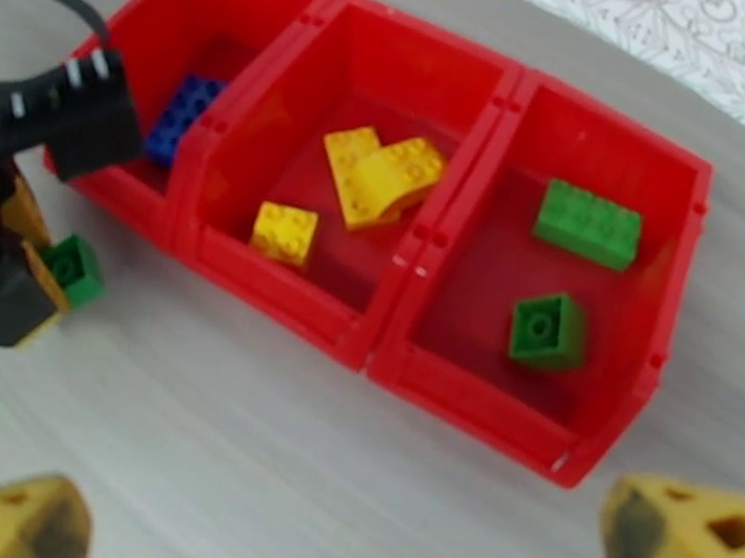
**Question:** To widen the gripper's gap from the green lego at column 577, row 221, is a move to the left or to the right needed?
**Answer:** Left

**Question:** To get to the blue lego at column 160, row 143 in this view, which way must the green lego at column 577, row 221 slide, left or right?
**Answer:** Left

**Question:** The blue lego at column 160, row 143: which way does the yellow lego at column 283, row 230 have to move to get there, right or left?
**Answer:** Left

